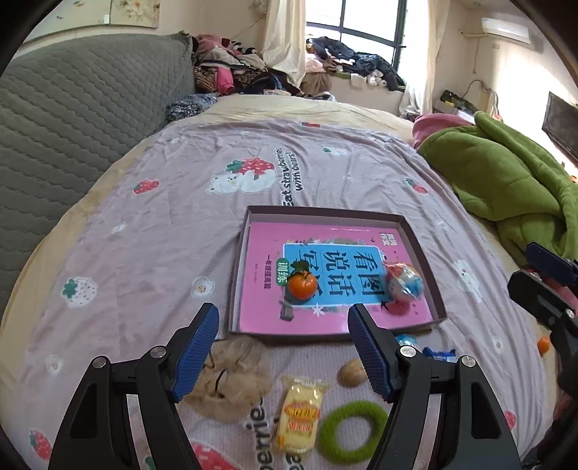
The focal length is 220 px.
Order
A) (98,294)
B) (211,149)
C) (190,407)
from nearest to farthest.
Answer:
(190,407) → (98,294) → (211,149)

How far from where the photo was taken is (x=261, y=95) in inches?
49.99

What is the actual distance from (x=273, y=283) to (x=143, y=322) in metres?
0.194

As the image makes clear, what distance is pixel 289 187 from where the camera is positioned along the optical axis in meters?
0.472

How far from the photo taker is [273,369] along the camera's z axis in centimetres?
23.2

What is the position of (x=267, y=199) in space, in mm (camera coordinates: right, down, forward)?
(-36, -97, 439)

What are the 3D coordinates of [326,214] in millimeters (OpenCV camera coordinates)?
(74, -60, 394)

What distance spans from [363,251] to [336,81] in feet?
8.507

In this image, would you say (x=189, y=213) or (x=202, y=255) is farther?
(x=189, y=213)

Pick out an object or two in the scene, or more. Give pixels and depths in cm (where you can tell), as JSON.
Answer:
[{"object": "green ring", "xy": [352, 430]}, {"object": "small orange mandarin", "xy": [302, 286], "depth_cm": 28.4}, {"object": "beige cloth pouch", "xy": [231, 380], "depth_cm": 18.1}, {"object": "foil-wrapped toy egg", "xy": [403, 281], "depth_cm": 27.2}, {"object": "shallow box", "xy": [238, 282], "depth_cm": 29.7}, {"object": "yellow snack packet", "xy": [301, 416], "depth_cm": 17.6}]

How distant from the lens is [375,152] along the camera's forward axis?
2.082 ft

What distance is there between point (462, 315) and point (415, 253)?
0.143 m

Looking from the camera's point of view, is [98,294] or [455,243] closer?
[98,294]

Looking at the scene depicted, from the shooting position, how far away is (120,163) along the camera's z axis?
54.4 cm

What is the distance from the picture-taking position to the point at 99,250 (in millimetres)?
312

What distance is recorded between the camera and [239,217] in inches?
15.59

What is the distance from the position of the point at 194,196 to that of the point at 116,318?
287 millimetres

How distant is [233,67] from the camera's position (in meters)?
1.289
